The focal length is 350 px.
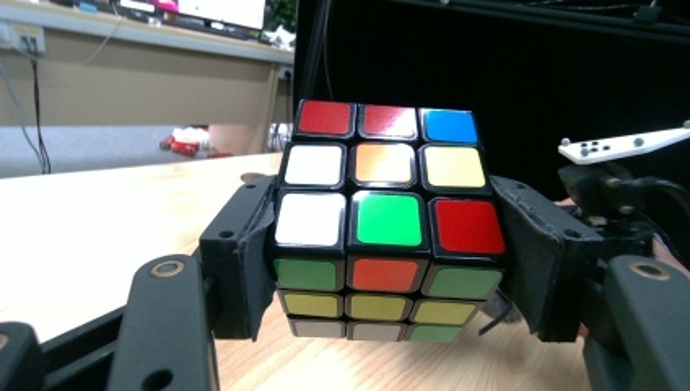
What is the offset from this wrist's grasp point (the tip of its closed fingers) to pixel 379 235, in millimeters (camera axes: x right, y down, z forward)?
(-1, 7, -28)

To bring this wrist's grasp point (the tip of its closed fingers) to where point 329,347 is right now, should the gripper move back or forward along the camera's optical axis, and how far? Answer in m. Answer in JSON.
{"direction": "forward", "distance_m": 0.156}

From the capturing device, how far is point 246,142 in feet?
6.620

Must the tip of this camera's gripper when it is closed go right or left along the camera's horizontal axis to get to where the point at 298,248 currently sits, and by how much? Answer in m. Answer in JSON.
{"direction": "left", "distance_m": 0.021}

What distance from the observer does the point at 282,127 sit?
2.064 metres

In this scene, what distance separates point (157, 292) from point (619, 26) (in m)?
1.204

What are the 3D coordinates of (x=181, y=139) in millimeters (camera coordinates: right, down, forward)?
(-996, -344, 2151)

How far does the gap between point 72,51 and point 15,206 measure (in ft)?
3.954

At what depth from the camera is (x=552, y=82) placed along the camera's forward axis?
1014 mm

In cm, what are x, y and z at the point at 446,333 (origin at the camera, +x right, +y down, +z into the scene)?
(3.2, 4.2, 10.9)

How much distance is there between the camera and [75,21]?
1184 mm

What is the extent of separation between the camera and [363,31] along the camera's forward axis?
1.425 meters

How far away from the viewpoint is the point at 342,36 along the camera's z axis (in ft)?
4.831

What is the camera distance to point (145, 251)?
1.035 feet

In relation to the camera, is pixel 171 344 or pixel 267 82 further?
pixel 267 82

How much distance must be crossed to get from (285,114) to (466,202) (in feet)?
6.692

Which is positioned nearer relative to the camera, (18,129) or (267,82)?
(18,129)

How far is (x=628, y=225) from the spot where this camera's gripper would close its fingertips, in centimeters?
21.9

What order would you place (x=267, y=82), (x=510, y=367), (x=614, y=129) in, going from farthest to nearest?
(x=267, y=82)
(x=614, y=129)
(x=510, y=367)

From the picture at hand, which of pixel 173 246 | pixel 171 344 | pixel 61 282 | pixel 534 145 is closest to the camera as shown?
pixel 171 344

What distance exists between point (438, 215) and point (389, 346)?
0.748ft

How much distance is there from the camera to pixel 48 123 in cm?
124.9

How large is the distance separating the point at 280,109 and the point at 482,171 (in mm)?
2000

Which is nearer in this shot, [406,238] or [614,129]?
[406,238]

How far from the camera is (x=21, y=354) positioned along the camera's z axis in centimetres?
5.4

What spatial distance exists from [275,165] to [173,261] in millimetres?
517

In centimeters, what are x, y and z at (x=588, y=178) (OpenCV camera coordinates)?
(17.3, -1.2, 24.9)
